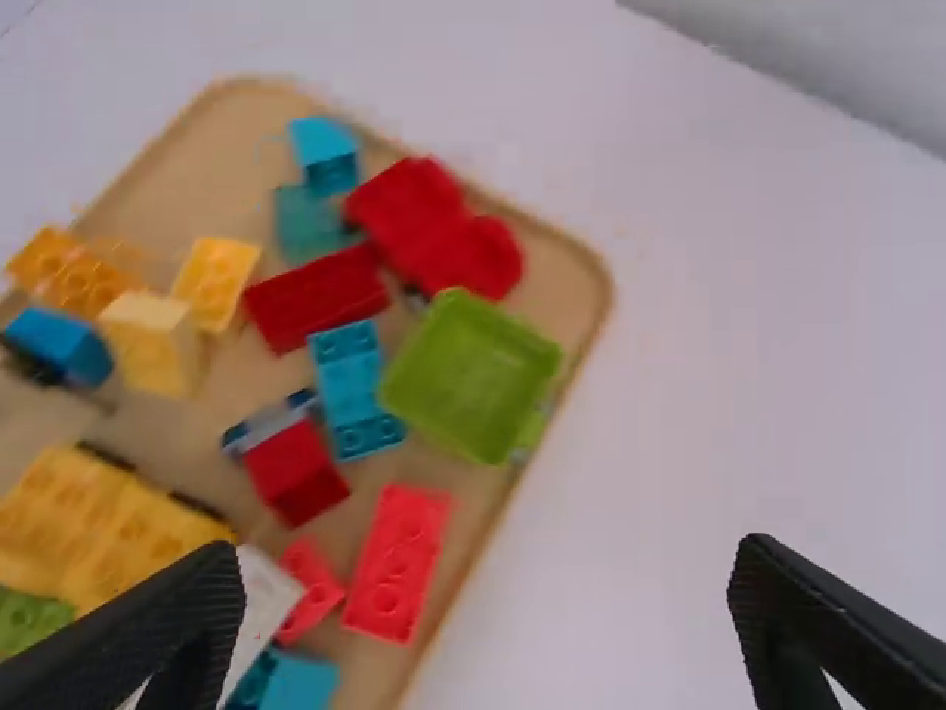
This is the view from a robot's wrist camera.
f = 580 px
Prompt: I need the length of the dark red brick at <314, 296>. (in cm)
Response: 6.6

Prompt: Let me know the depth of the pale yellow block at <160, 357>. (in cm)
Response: 27.1

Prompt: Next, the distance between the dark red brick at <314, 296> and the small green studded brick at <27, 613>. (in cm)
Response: 17.8

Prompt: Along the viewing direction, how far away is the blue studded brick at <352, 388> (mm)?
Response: 277

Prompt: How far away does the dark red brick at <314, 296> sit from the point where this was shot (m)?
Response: 0.287

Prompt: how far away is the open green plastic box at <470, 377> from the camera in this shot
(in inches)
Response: 10.9

